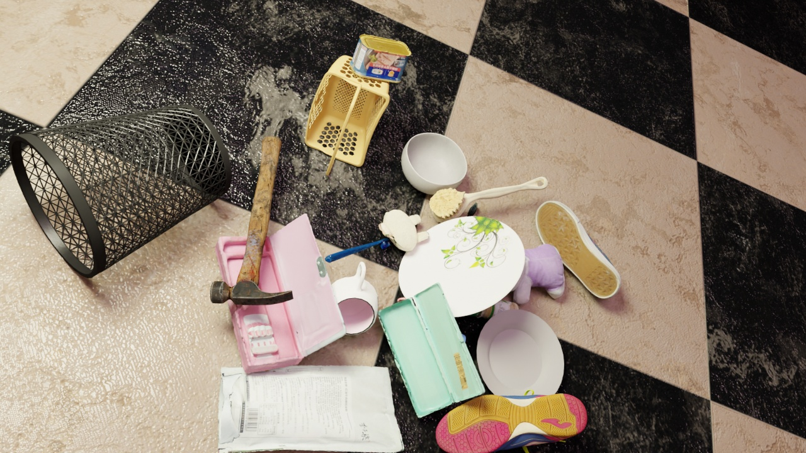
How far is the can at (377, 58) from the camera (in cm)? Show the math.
Opposite edges: (354, 52), (406, 64)
Real size parallel to the image plane ≈ 9.6 cm
Apparent size = sqrt((406 - 354)^2 + (64 - 52)^2) = 53 px
Focal length ≈ 580 px
Depth = focal length * real size / apparent size = 580 * 9.6 / 53 = 105.1 cm
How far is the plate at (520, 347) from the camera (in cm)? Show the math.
Opposite edges: (476, 353), (563, 353)
Real size parallel to the image plane ≈ 15.5 cm
Apparent size = 563 - 476 = 87 px
Depth = focal length * real size / apparent size = 580 * 15.5 / 87 = 103.3 cm
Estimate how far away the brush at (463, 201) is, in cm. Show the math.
Opposite edges: (430, 208), (544, 176)
Real size parallel to the image plane ≈ 23.8 cm
Apparent size = sqrt((544 - 430)^2 + (208 - 176)^2) = 118 px
Depth = focal length * real size / apparent size = 580 * 23.8 / 118 = 117.0 cm
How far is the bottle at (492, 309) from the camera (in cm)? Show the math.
Opposite edges: (472, 316), (515, 302)
Real size parallel to the image plane ≈ 8.2 cm
Apparent size = sqrt((515 - 472)^2 + (316 - 302)^2) = 45 px
Depth = focal length * real size / apparent size = 580 * 8.2 / 45 = 105.7 cm
